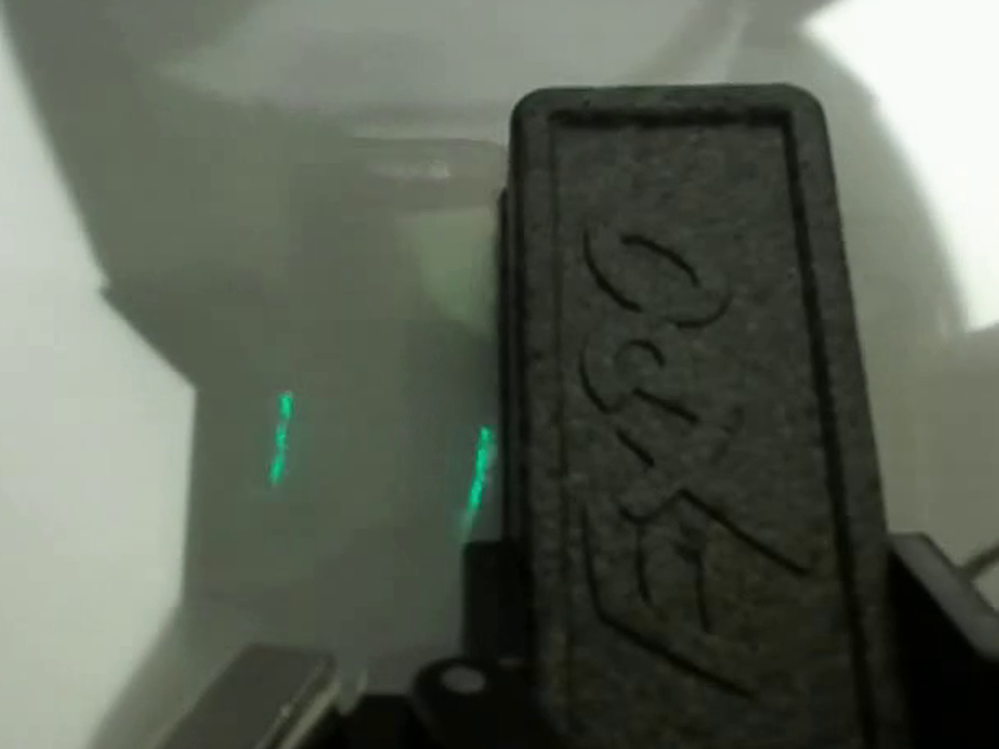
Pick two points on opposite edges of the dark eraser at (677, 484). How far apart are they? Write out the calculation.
Real size ≈ 4.8 cm
Opposite edges: (509, 508), (875, 456)
Size in pixels = sqrt((875 - 509)^2 + (508 - 456)^2) = 370 px
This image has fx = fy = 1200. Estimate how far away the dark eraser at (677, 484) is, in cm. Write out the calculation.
Depth = focal length * real size / size in pixels = 1200 * 4.8 / 370 = 15.6 cm
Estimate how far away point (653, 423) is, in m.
0.158
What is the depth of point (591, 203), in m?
0.172
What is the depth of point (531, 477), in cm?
15.4
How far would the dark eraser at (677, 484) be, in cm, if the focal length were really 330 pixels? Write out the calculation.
Depth = focal length * real size / size in pixels = 330 * 4.8 / 370 = 4.3 cm
